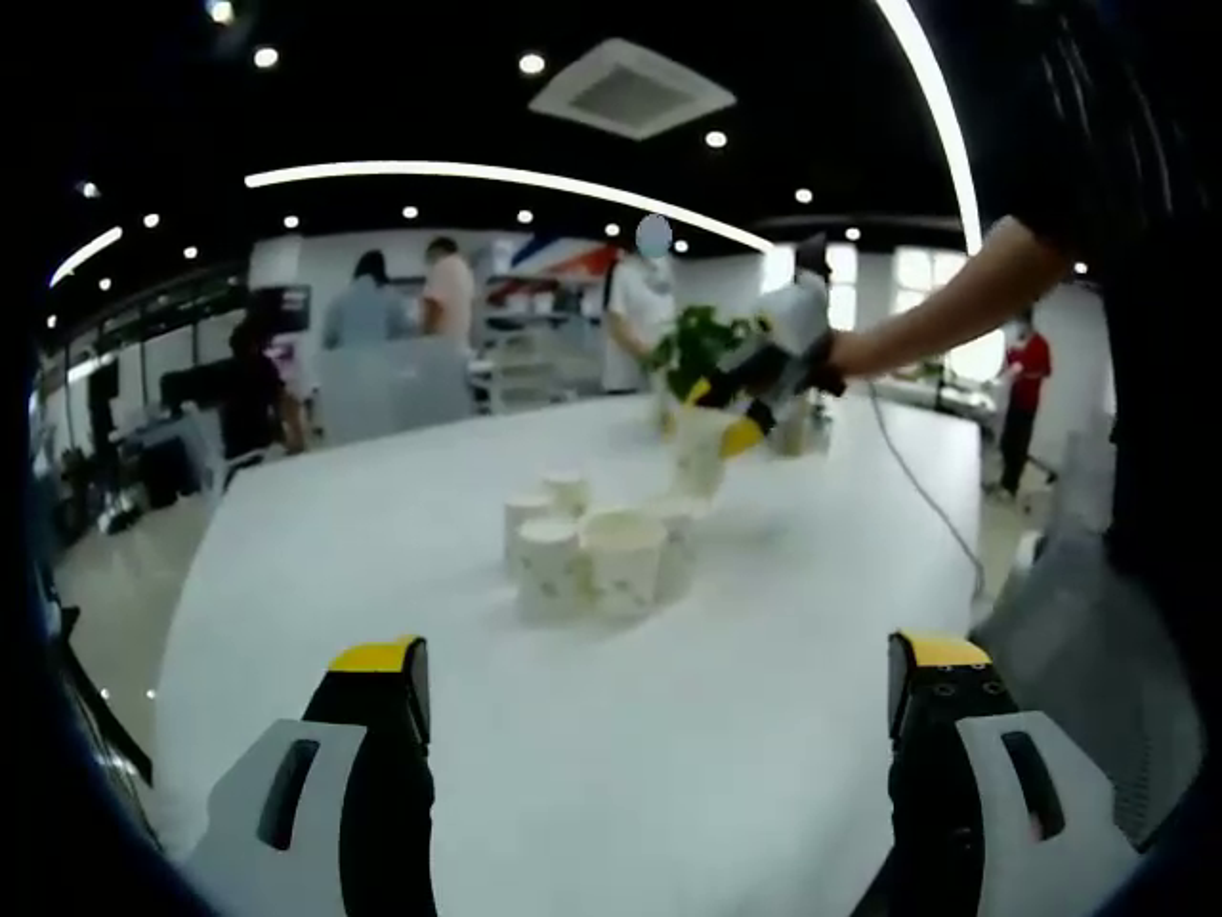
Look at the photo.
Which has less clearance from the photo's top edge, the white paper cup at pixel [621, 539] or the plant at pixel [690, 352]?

the plant

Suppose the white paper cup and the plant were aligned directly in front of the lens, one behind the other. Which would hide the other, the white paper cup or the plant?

the white paper cup

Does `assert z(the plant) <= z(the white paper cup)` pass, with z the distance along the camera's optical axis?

no

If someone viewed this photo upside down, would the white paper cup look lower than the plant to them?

no

